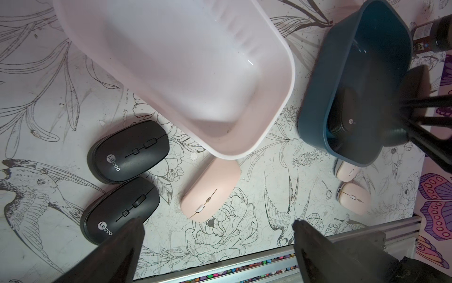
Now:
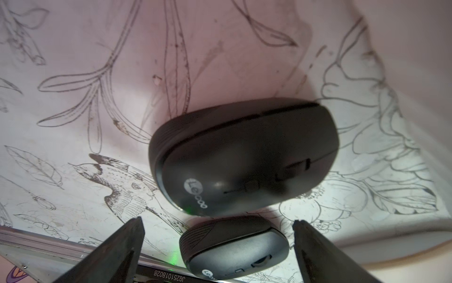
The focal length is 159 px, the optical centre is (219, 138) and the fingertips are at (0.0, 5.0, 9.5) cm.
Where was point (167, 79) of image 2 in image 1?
[67, 104]
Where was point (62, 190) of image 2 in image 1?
out of view
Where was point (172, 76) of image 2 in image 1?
[69, 103]
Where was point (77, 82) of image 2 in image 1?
[10, 111]
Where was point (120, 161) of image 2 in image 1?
[30, 161]
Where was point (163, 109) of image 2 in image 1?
[65, 118]
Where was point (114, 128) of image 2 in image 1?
[31, 135]
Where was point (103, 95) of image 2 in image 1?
[27, 116]
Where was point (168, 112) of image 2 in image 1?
[68, 119]
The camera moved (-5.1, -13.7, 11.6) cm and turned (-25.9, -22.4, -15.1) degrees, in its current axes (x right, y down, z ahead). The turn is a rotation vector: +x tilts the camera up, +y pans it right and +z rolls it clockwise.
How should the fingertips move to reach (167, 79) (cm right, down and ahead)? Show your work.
In image 1: (67, 104)
Lens distortion: small
With the camera's turn undone = (67, 104) rotated by (25.9, 22.4, 15.1) degrees = (157, 2)
Shift in y = 2 - 79 = -77 px
Pixels from centre = 2 - 138 = -136 px
Depth = (focal length * move down - pixels from centre * move ahead) / shift = (159 * (-13.7) - (-136) * 11.6) / (-77) = (-2178.3 - (-1577.6)) / (-77) = -600.7 / (-77) = 7.8 cm
Right of the camera ~ -2.6 cm
Down from the camera ~ -2.7 cm
From the fingertips = (right, down, depth) - fingertips = (-2.6, -2.7, 7.8) - (0.0, 5.0, 9.5) = (-2.6, -7.7, -1.7) cm
Would closing now pinch that exact spot? no
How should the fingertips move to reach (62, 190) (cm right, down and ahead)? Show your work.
In image 1: out of view, so can't triangulate
Estimated depth ~ 14.9 cm
Right of the camera ~ -14.8 cm
Down from the camera ~ 4.5 cm
From the fingertips = (right, down, depth) - fingertips = (-14.8, 4.5, 14.9) - (0.0, 5.0, 9.5) = (-14.8, -0.5, 5.4) cm
Would closing now pinch that exact spot? no
